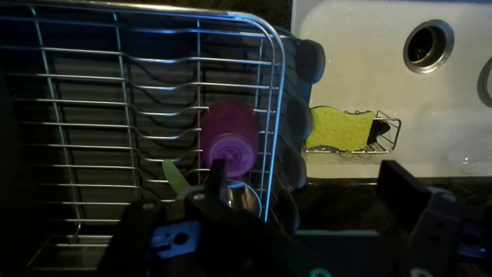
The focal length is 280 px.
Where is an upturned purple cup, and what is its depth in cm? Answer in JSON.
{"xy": [230, 146], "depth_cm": 29.0}
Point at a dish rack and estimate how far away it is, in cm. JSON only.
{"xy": [128, 125], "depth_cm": 37.3}
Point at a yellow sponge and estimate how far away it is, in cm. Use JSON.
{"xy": [340, 129], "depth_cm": 50.0}
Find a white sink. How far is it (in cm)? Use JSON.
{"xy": [353, 57], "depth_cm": 62.2}
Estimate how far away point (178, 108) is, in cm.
38.1
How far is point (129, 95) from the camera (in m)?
0.367
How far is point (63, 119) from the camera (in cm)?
36.8
